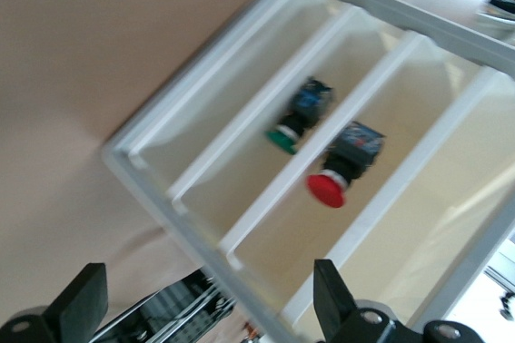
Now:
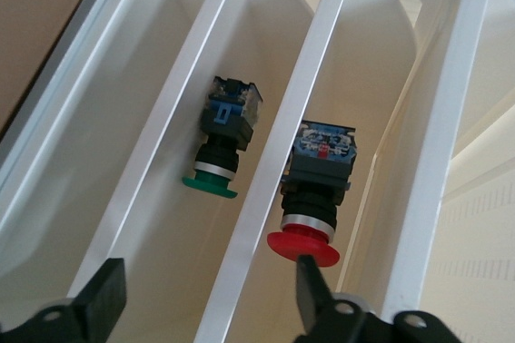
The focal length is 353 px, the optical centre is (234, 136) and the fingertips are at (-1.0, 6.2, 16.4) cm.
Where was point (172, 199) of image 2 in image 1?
[254, 143]
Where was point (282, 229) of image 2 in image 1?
[317, 175]
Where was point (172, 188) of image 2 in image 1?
[258, 136]
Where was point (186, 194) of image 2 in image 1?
[263, 145]
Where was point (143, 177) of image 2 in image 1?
[244, 125]
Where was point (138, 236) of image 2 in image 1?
[226, 159]
